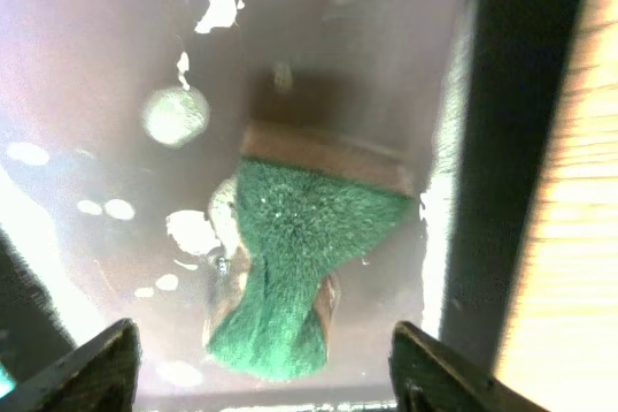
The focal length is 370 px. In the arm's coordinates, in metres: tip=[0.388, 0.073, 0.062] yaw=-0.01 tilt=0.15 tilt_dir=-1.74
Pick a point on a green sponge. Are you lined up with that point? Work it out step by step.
Green sponge: pixel (316, 216)
Spot straight below the gripper: (265, 252)
Offset right in the picture ≈ 0.016 m
Offset up in the picture ≈ 0.012 m
Picture right, in the arm's axes = (cos(yaw), sin(yaw)) = (cos(-0.01), sin(-0.01)) = (1.000, -0.010)
Picture up, in the arm's axes = (-sin(yaw), cos(yaw)) = (0.010, 1.000)
Move = offset right × picture right + offset up × picture up = 0.016 × (1.000, -0.010) + 0.012 × (0.010, 1.000) = (0.016, 0.012) m
Goal = tip + move = (0.388, 0.073) + (0.016, 0.012) = (0.404, 0.085) m
Distance to move = √(0.016² + 0.012²) = 0.02000 m
Lined up (within 0.02 m)? 0.02000 ≥ 0.02, so no
